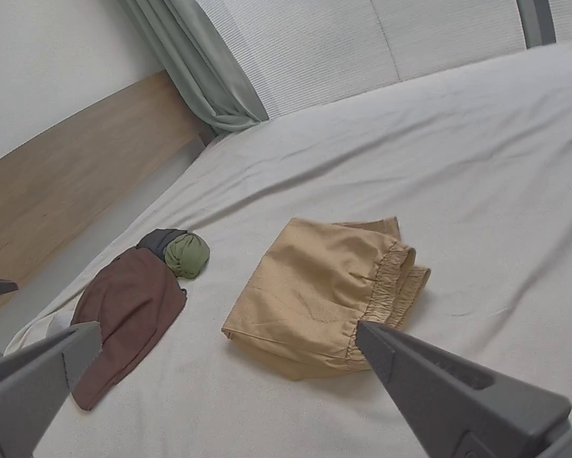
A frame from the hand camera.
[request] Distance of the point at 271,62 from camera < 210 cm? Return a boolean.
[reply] true
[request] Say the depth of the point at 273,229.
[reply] 58.8 cm
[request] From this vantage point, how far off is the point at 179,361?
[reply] 41.0 cm
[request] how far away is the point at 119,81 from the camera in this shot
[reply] 99.6 cm
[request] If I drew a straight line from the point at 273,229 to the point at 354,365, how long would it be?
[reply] 35.1 cm
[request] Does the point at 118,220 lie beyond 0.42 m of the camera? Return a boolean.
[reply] true
